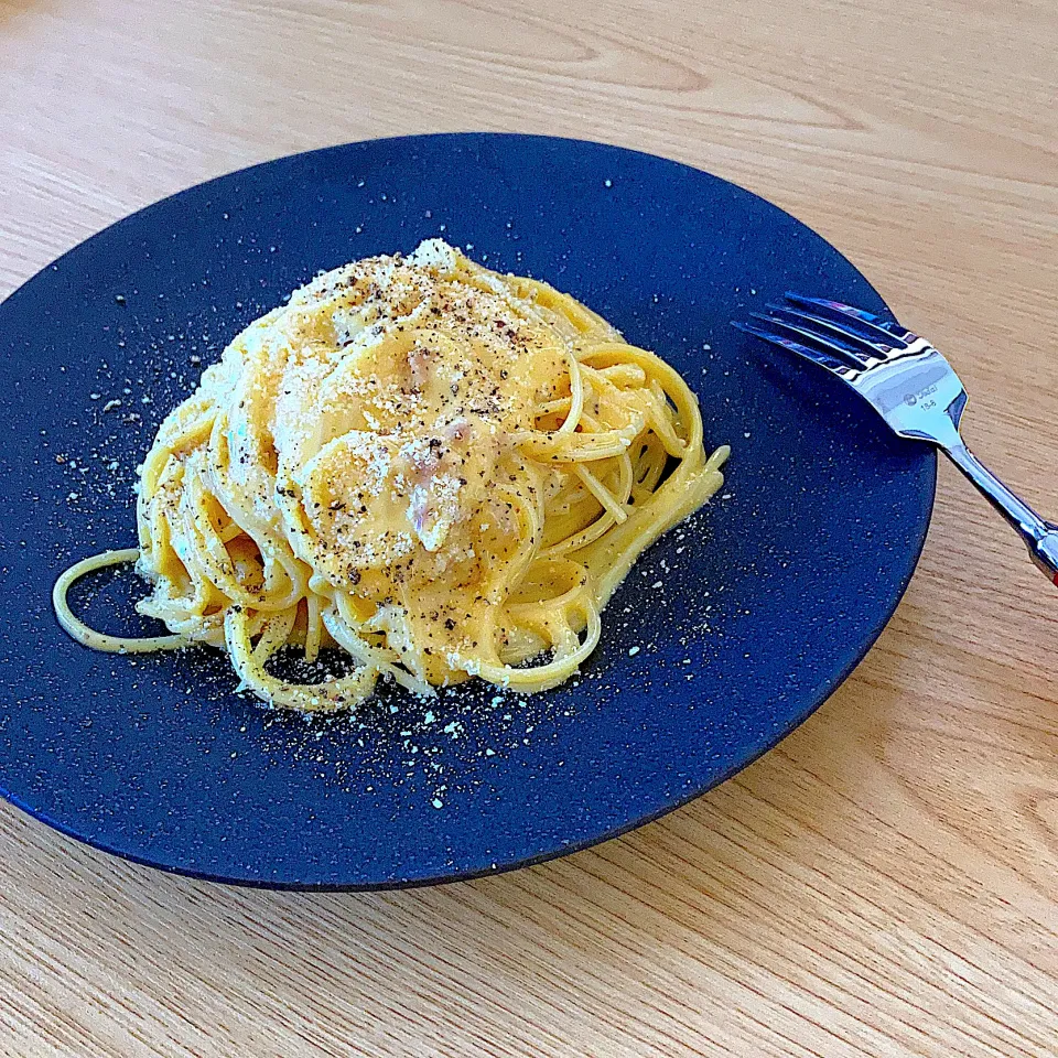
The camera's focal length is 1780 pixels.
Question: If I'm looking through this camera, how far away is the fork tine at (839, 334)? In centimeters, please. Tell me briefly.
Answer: 48.3 centimetres or so.

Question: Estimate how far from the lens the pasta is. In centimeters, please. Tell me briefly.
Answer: Somewhere near 45.6 centimetres.

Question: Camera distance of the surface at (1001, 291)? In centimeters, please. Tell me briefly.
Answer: About 55.1 centimetres from the camera.

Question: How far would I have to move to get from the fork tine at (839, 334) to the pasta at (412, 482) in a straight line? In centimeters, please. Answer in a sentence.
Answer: That's roughly 12.4 centimetres.

